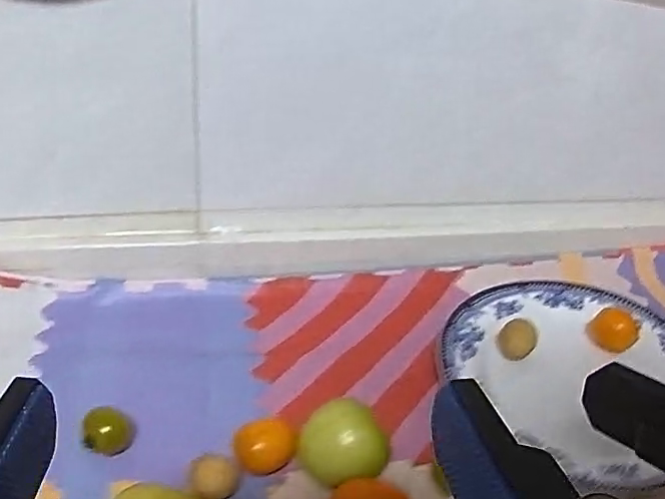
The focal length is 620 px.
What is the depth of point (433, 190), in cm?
47.6
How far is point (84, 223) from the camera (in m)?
0.465
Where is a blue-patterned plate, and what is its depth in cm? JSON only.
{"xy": [537, 393], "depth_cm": 36.3}
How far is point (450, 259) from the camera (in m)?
0.487
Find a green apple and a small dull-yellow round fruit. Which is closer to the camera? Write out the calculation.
Green apple: pixel (342, 443), depth ~ 29.0 cm
Small dull-yellow round fruit: pixel (514, 343), depth ~ 39.2 cm
Compare the depths: 29.0 < 39.2
Closer: green apple
